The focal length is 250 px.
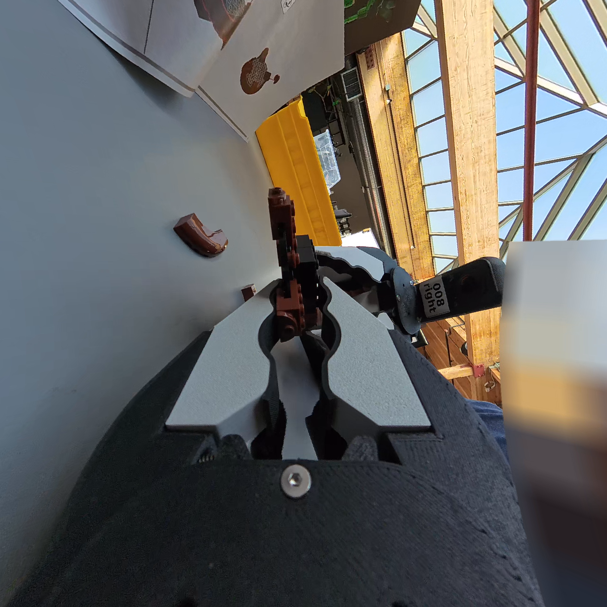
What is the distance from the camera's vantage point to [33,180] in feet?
0.28

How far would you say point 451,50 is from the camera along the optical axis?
334.8 centimetres

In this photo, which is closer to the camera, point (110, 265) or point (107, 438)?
point (107, 438)

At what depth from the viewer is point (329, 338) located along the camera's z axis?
0.341ft

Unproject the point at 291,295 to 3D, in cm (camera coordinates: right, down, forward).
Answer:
(-0.5, -0.4, 11.6)

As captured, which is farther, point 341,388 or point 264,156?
point 264,156

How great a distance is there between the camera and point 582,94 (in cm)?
459.1

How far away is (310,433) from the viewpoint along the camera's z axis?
29.5cm

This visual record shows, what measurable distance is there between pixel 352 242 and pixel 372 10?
161.57 inches

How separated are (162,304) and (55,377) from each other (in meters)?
0.06

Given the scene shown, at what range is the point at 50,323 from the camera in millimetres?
79

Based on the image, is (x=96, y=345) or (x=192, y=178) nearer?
(x=96, y=345)

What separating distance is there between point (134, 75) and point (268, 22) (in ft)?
0.54

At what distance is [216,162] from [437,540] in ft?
0.98

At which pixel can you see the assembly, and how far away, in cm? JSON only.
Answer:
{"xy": [285, 249], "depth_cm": 11.5}

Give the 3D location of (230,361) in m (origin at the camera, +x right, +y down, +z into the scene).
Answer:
(-0.023, 0.019, 0.082)

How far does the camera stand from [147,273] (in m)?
0.12

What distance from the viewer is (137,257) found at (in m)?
0.12
